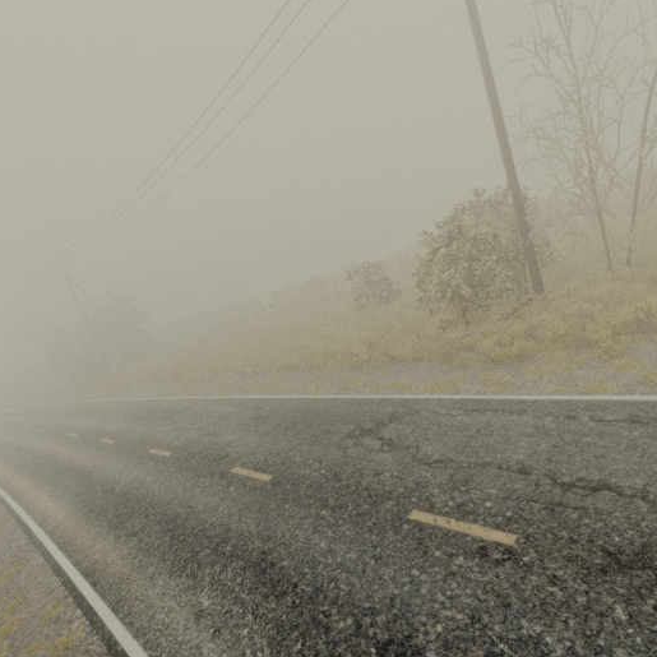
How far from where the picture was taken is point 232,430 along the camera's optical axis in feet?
39.2

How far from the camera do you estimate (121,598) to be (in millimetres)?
6703

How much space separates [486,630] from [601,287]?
10.1 metres

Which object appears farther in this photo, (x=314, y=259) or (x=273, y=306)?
(x=314, y=259)

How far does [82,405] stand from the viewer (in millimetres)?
26582

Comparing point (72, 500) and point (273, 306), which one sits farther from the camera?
point (273, 306)

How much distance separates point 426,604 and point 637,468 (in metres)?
3.31

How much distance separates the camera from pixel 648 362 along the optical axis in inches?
322

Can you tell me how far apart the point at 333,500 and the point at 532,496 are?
313 centimetres

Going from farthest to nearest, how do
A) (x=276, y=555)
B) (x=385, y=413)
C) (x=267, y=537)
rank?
1. (x=385, y=413)
2. (x=267, y=537)
3. (x=276, y=555)

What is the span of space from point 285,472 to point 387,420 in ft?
8.39

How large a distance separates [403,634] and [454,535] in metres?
1.49

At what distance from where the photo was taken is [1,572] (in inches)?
372

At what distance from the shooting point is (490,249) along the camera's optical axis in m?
13.0

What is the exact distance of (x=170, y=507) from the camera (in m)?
8.96

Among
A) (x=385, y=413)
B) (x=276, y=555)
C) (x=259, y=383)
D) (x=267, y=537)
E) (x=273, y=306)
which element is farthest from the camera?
(x=273, y=306)

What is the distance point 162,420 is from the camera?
15.7m

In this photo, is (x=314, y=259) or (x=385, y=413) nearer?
(x=385, y=413)

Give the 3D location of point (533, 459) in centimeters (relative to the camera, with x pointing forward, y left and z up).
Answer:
(636, -311, -203)

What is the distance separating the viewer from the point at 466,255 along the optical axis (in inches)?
512

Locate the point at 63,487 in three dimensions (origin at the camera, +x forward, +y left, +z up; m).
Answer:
(12.82, 8.95, -5.39)
